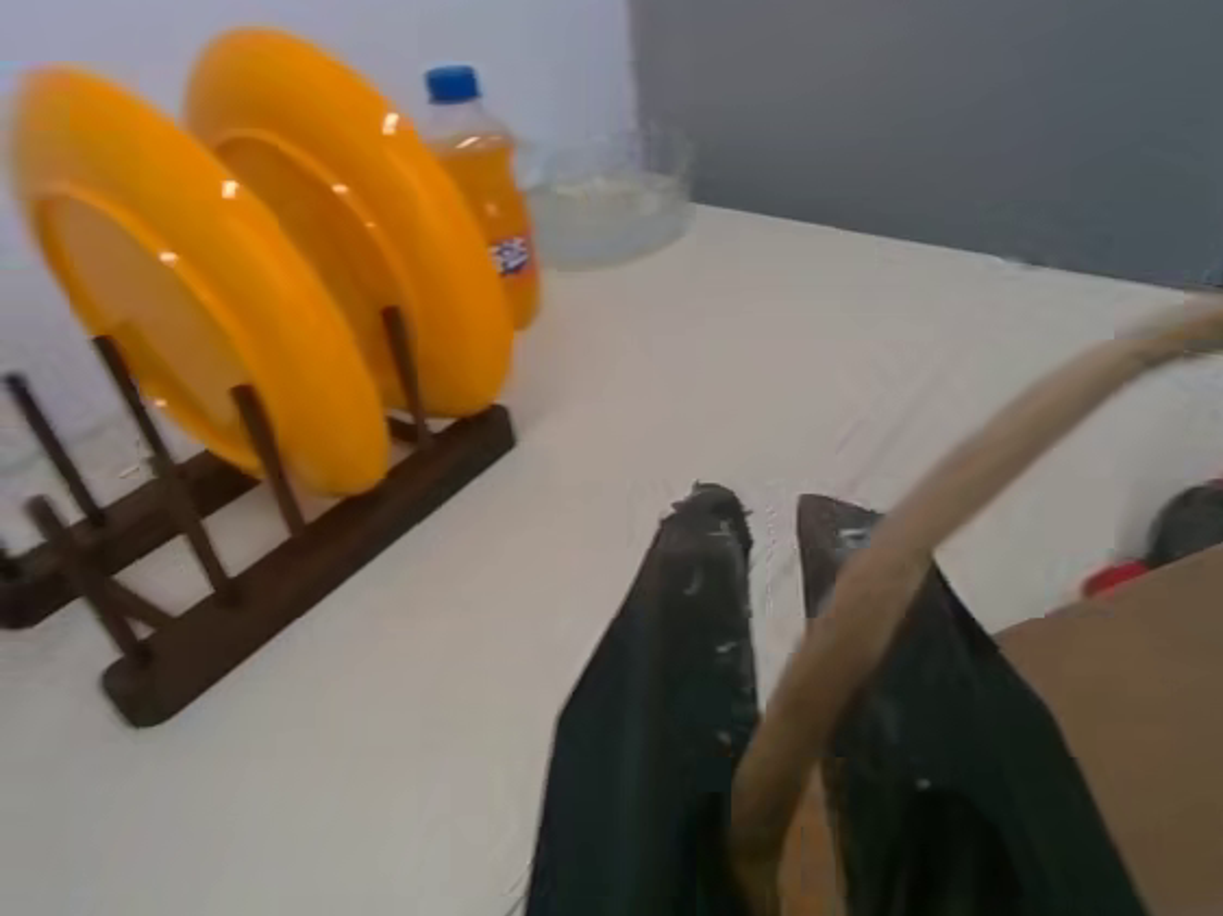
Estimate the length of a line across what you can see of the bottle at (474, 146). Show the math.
Actual span ≈ 15.1 cm
Edge pixels: (439, 68), (539, 288)
Span in pixels = √((539 − 439)² + (288 − 68)²) = 242 px
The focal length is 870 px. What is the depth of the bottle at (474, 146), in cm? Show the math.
Depth = focal length × actual span ÷ span in pixels = 870 × 15.1 ÷ 242 = 54.3 cm
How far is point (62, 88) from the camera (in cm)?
29.3
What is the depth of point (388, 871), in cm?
27.3
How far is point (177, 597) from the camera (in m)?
0.383
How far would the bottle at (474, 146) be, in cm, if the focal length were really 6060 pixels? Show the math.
Depth = focal length × actual span ÷ span in pixels = 6060 × 15.1 ÷ 242 = 378.1 cm
